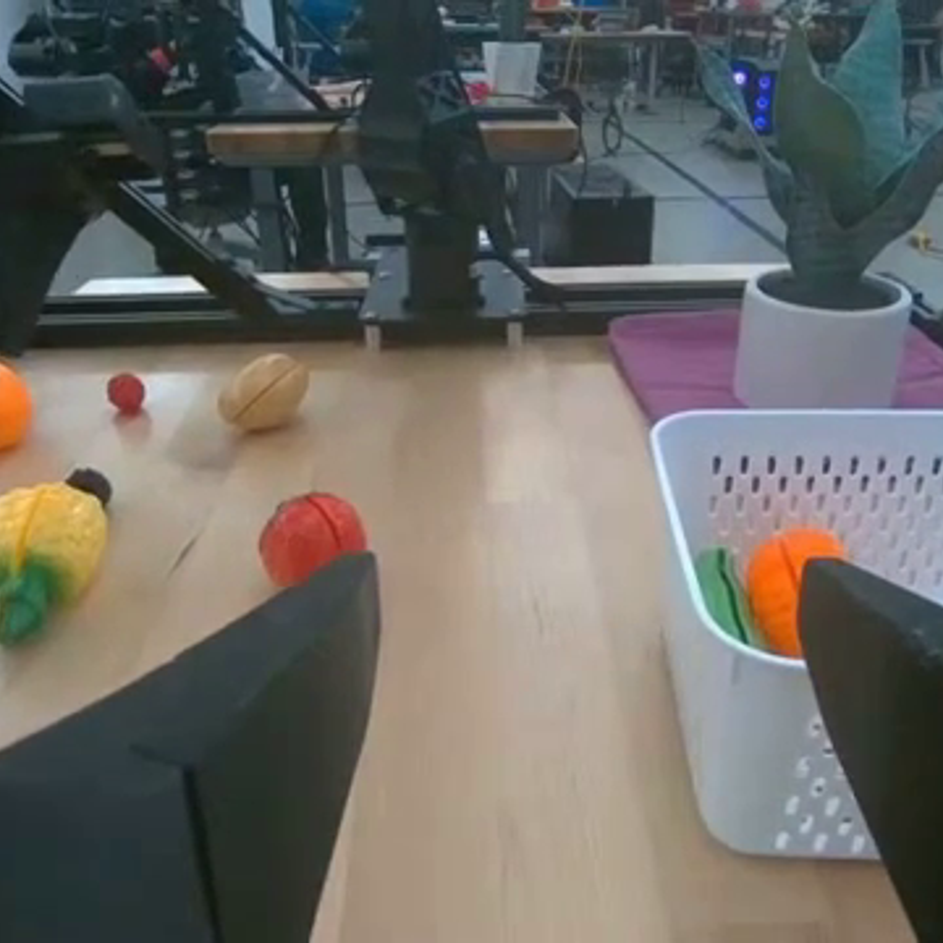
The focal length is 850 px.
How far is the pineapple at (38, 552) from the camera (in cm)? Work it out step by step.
Actual span ≈ 6.5 cm
Opposite edges: (33, 634), (43, 485)
Span in the image = √((43 − 33)² + (634 − 485)²) = 149 px
Depth = focal length × actual span ÷ span in the image = 850 × 6.5 ÷ 149 = 37.1 cm
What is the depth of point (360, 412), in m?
0.547
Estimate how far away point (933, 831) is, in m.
0.080
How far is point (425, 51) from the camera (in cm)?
56.8
